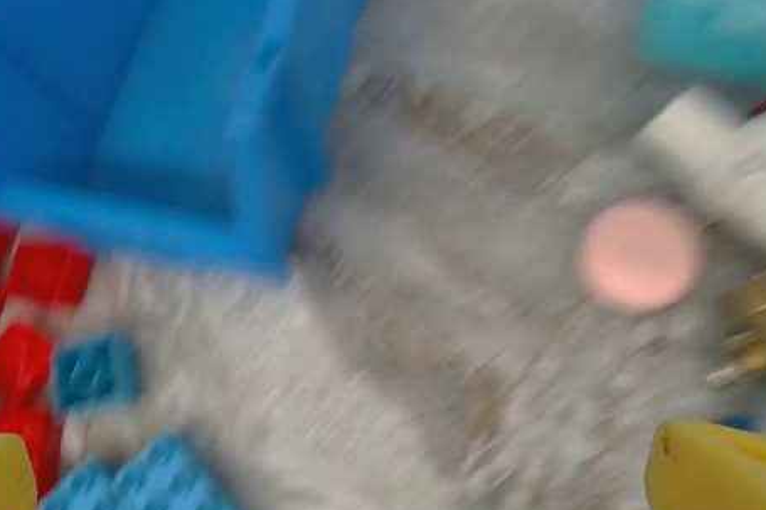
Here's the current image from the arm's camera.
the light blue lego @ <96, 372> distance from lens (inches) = 12.1
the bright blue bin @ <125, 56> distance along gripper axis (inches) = 12.4
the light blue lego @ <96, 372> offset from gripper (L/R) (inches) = left by 4.4
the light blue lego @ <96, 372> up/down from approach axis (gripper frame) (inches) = down by 5.1
